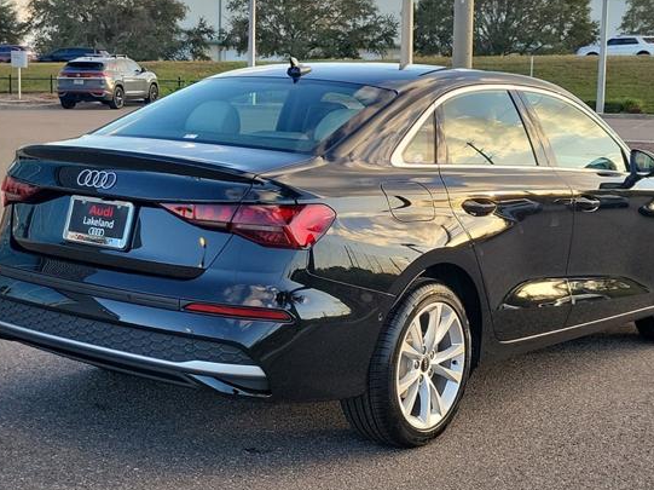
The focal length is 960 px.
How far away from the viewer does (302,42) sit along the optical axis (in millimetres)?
65973

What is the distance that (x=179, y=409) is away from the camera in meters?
4.79

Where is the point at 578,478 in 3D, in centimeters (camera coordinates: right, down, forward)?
(107, 99, 404)

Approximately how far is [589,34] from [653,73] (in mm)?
26439

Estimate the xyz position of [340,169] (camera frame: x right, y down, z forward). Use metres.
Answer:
(0.06, -0.32, 4.08)

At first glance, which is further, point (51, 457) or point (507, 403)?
point (507, 403)

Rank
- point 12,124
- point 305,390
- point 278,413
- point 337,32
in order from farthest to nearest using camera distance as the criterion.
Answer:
point 337,32, point 12,124, point 278,413, point 305,390

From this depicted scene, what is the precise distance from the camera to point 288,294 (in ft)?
12.3

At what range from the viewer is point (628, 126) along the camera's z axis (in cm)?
3007

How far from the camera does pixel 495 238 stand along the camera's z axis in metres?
4.61

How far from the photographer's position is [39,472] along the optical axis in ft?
13.0

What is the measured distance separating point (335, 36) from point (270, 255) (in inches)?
2563

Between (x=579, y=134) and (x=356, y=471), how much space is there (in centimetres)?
256

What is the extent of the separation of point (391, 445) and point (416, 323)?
22.6 inches

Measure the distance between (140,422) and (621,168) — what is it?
10.5ft

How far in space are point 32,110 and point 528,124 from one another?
97.5 feet

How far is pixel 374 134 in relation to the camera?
435cm

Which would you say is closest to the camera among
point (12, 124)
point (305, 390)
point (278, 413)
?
point (305, 390)

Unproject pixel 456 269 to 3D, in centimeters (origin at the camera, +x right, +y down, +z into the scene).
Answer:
(60, 11, 446)

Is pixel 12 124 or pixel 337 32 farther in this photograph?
pixel 337 32

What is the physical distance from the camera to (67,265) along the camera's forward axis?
4.10 m

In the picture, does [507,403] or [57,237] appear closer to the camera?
[57,237]

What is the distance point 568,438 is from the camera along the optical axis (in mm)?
4520
